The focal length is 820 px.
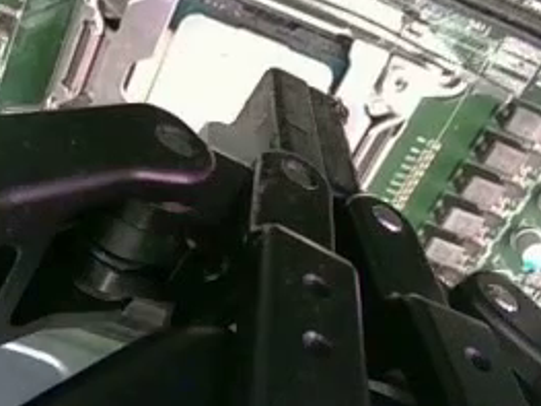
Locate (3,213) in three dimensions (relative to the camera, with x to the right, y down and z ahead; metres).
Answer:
(-0.029, 0.001, 0.088)

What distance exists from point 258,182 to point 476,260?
130 mm

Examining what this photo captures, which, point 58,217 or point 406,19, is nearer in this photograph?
point 58,217

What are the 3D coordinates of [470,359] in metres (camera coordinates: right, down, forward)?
(0.023, 0.018, 0.098)

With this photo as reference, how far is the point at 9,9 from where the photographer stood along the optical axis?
19.0 cm

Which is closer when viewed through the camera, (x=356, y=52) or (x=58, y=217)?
(x=58, y=217)

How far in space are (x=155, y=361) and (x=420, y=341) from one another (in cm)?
3.4

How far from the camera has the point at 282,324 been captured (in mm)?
87

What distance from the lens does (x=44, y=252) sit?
0.10 metres

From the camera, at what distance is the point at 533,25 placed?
0.20m

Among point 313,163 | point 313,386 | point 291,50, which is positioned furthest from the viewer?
point 291,50

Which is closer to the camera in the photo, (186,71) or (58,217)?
(58,217)

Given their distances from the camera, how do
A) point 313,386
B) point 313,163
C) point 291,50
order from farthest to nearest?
point 291,50, point 313,163, point 313,386

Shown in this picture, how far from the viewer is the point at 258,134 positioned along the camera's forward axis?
0.479 feet

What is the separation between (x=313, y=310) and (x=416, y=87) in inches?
4.72

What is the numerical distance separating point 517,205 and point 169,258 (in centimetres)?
13.6

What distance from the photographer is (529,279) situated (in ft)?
0.78

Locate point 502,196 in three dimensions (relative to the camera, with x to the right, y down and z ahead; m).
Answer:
(0.062, -0.002, 0.222)

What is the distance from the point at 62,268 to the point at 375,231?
0.05 m

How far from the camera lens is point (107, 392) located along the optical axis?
78 mm

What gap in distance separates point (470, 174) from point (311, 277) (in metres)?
0.13

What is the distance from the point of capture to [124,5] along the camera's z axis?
0.19 m

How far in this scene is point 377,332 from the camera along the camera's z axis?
0.11 meters
